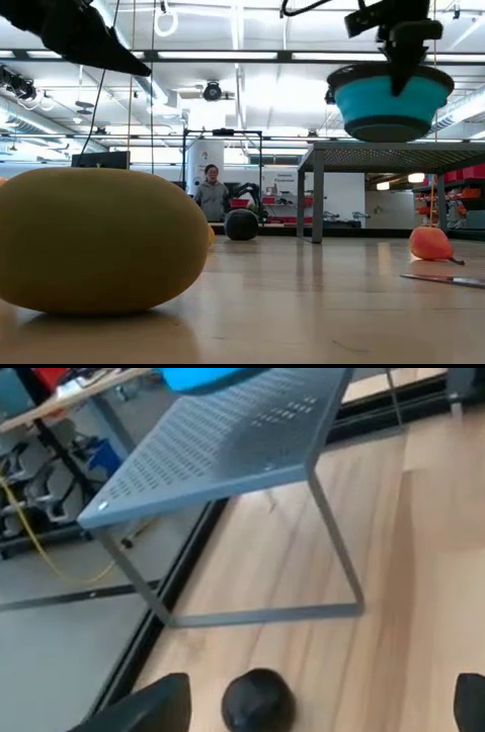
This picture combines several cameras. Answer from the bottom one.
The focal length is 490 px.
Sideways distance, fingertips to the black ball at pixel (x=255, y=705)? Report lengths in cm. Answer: Approximately 3.0cm left.
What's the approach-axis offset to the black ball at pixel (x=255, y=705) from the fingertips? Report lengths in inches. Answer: 8.4in from the fingertips.
